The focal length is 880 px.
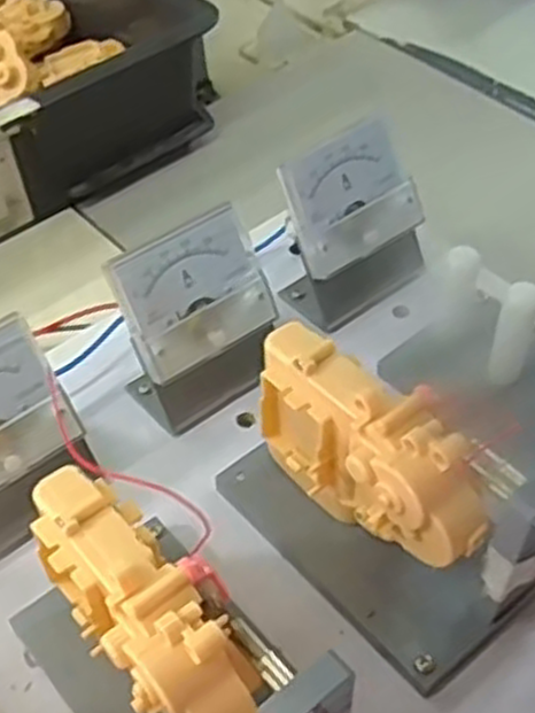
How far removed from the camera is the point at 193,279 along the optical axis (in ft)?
1.243

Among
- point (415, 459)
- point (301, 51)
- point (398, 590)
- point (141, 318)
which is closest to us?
point (415, 459)

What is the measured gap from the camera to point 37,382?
34.3 cm

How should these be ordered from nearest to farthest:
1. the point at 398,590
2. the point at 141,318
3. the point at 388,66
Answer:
1. the point at 398,590
2. the point at 141,318
3. the point at 388,66

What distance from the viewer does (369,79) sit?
65.9 centimetres

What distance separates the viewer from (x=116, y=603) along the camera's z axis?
25.7 cm

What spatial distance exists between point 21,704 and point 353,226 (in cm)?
25.2

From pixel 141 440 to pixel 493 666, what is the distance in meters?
0.171

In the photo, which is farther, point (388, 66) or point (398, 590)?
point (388, 66)

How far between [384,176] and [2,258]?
27.4cm

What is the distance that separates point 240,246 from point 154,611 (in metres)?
0.181

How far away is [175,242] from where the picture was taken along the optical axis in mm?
372

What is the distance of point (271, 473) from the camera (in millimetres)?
363

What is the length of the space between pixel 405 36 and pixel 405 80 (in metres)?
0.113

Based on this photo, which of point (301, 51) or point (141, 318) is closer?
point (141, 318)

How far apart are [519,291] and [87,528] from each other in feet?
0.645

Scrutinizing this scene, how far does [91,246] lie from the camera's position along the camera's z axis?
0.590 meters

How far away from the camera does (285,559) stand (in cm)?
35.1

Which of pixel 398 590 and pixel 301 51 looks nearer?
pixel 398 590

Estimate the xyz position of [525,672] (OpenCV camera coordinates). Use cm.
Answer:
(9.3, 11.5, 31.8)

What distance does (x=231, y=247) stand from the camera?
0.383 metres

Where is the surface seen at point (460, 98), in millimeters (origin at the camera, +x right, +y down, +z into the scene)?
(140, -187, 663)

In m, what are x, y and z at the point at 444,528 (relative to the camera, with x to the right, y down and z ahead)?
(0.058, 0.056, 0.289)
